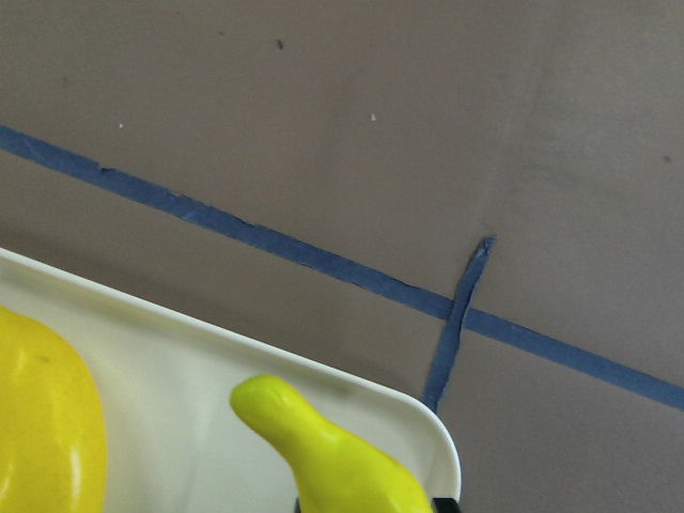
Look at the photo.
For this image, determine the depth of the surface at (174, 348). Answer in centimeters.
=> 20.3 centimeters
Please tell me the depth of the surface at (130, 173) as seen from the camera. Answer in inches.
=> 8.4 inches
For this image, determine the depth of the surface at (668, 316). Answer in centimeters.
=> 23.5 centimeters
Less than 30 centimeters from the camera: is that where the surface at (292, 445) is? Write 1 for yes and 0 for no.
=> 1
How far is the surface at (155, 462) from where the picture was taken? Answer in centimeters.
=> 19.6 centimeters
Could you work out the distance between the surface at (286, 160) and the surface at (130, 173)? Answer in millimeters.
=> 67 millimeters
